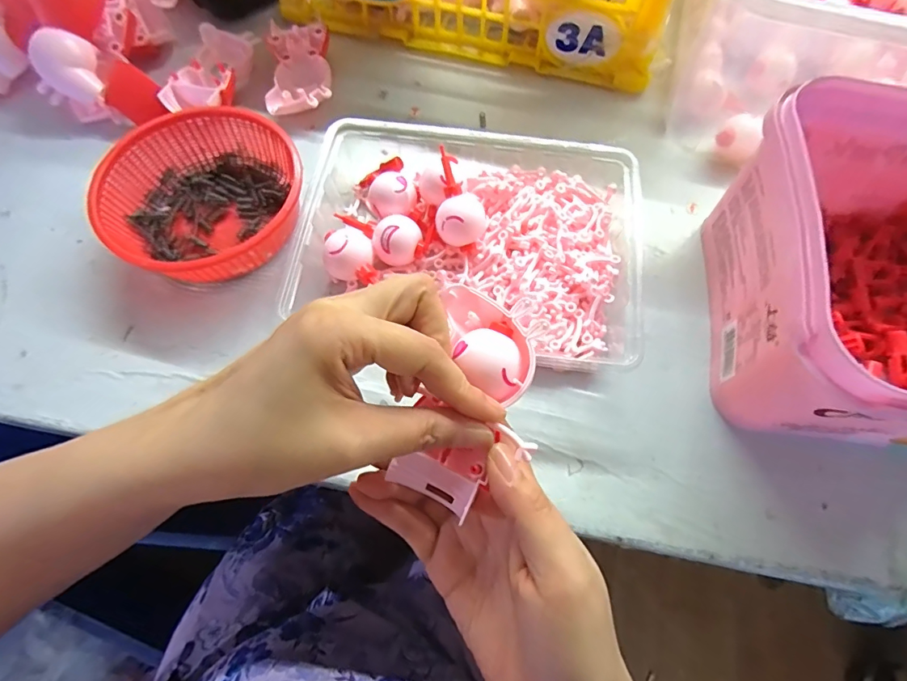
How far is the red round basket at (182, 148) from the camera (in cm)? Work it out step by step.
Edge pixels: (86, 195), (300, 195)
Real span: about 15.3 cm
Span in pixels = 300 - 86 = 214 px
Focal length: about 460 px
Depth = focal length * real span / span in pixels = 460 * 15.3 / 214 = 32.9 cm
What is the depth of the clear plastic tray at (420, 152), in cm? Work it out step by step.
Edge pixels: (297, 225), (643, 264)
Real span: about 24.4 cm
Span in pixels = sqrt((643 - 297)^2 + (264 - 225)^2) = 348 px
Depth = focal length * real span / span in pixels = 460 * 24.4 / 348 = 32.3 cm
